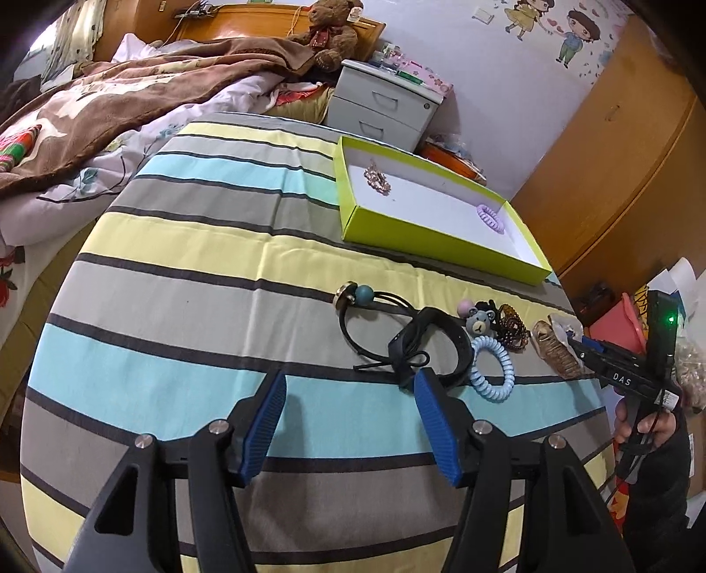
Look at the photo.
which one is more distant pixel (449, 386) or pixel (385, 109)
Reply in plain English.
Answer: The farther one is pixel (385, 109).
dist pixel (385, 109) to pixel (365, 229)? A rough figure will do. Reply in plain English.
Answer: Best guess: 916 millimetres.
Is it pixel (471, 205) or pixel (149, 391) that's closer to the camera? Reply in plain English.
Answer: Pixel (149, 391) is nearer.
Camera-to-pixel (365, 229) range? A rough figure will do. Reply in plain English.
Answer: It's about 202 millimetres away.
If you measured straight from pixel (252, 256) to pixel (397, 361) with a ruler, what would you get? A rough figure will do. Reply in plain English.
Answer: About 115 millimetres.
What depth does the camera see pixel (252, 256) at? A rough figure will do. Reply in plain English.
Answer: Depth: 172 millimetres.
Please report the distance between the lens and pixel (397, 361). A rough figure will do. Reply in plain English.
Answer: 152 millimetres from the camera.
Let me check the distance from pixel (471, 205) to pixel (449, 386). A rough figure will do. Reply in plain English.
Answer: It comes to 300 millimetres.
